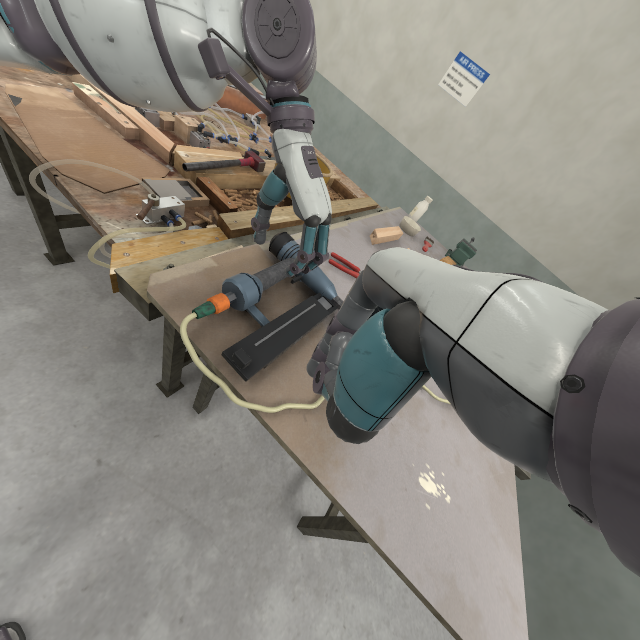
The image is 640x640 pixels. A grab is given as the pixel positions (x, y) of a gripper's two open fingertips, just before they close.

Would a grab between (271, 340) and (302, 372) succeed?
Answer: No

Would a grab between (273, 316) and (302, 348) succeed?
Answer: Yes

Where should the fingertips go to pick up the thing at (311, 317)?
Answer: [[260, 322], [296, 356]]

